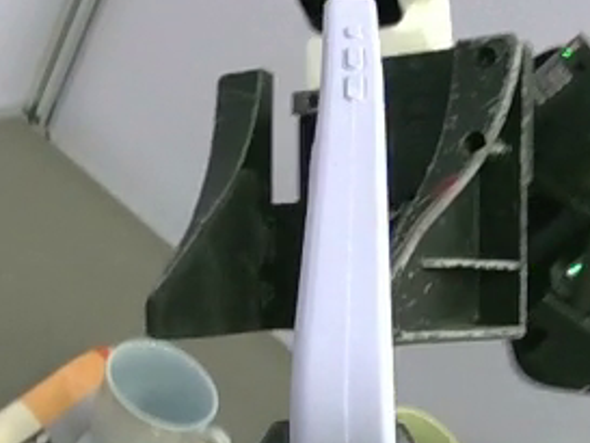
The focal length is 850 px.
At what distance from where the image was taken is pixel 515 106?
0.28 metres

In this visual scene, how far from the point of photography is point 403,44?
0.33 m

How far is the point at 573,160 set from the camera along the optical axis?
35.6 cm

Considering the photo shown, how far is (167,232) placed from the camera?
1.03 m

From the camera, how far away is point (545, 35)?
0.79 metres

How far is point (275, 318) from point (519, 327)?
94mm

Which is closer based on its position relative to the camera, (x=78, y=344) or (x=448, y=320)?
(x=448, y=320)

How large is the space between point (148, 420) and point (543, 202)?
324 millimetres

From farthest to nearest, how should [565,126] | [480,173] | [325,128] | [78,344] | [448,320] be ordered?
[78,344], [565,126], [480,173], [448,320], [325,128]

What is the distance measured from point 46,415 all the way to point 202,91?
0.45m

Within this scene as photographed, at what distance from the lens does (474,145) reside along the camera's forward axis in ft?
0.89

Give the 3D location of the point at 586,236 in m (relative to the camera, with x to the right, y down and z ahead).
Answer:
(0.131, 0.007, 0.376)

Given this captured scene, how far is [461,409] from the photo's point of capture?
897mm

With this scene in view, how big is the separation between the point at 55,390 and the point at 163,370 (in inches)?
3.72

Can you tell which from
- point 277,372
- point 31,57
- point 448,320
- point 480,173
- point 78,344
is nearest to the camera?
point 448,320

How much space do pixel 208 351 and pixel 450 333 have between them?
596 millimetres

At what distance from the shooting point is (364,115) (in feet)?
0.49

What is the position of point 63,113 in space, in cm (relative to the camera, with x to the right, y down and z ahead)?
(-28.0, -12.8, 106.8)

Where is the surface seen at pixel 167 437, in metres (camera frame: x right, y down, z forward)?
(-0.089, 0.151, 0.582)

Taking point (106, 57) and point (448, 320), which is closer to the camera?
point (448, 320)

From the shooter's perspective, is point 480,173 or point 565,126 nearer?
point 480,173

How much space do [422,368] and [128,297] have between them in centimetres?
32.1

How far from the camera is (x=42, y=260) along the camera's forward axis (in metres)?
0.82
